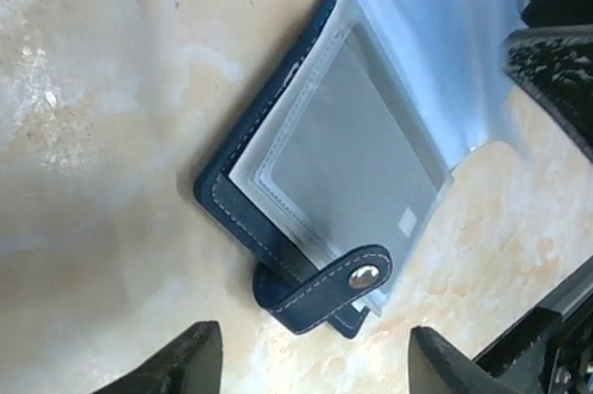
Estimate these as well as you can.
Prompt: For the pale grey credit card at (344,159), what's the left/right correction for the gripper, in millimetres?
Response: It comes to 10 millimetres right.

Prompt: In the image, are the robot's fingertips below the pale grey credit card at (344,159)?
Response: Yes.

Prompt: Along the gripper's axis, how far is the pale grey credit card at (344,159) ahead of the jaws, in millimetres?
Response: About 65 millimetres, forward only.

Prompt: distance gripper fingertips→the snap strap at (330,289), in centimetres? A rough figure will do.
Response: Close to 3 centimetres.

